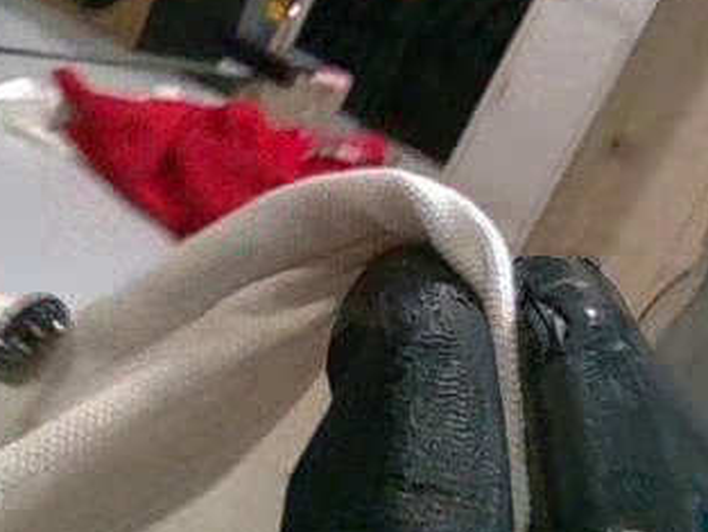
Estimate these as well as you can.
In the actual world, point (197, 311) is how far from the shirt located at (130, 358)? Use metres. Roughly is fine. About 0.01 metres
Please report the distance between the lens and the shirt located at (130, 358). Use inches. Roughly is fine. About 4 inches
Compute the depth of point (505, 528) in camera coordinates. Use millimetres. About 61 millimetres
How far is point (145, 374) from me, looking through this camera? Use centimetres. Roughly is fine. About 11 centimetres
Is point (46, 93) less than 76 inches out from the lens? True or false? True
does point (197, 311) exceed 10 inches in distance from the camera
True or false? False
